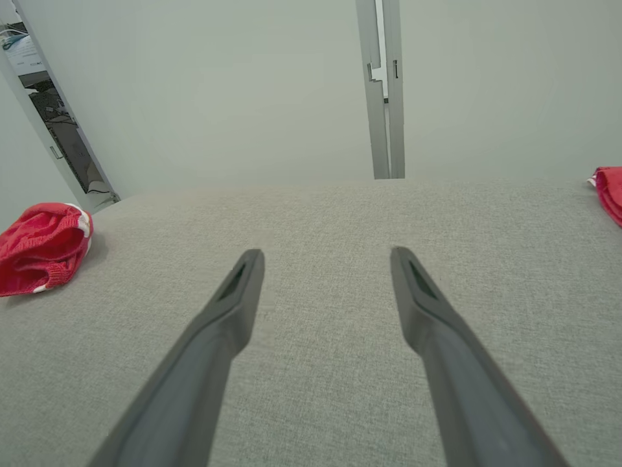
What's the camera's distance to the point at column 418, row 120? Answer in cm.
About 70.5cm.

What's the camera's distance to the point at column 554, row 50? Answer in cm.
About 55.5cm.

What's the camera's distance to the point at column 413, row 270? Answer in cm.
About 9.7cm.

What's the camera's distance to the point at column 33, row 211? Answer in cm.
About 45.9cm.

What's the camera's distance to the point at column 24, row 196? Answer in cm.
About 82.3cm.

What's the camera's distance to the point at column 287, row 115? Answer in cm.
About 80.7cm.

